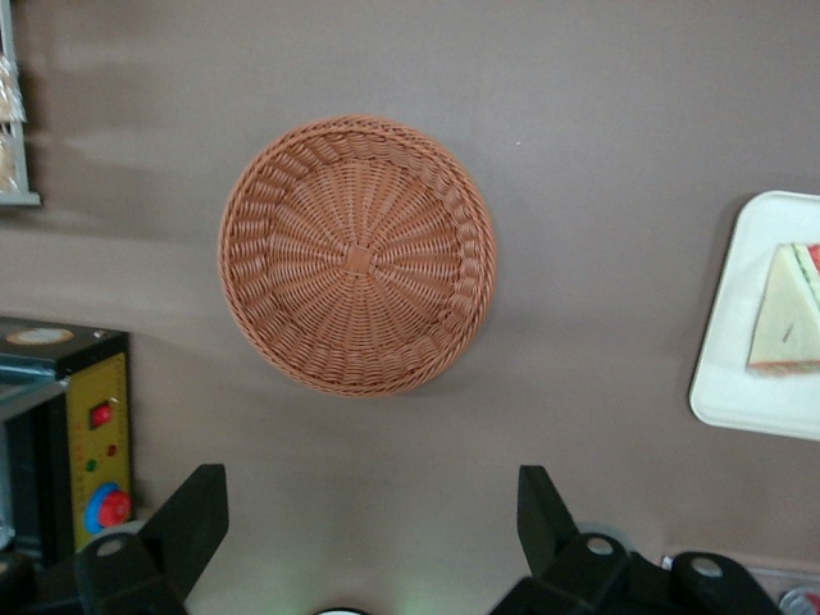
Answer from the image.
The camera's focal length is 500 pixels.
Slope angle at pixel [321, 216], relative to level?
1 deg.
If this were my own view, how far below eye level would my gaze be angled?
77 deg.
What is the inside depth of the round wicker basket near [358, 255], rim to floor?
44 millimeters.
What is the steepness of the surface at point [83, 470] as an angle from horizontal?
90 deg.
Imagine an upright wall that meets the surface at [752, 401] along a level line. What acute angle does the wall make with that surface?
89 deg.
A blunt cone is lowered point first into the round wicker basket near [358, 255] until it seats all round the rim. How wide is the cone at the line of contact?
276 millimeters.
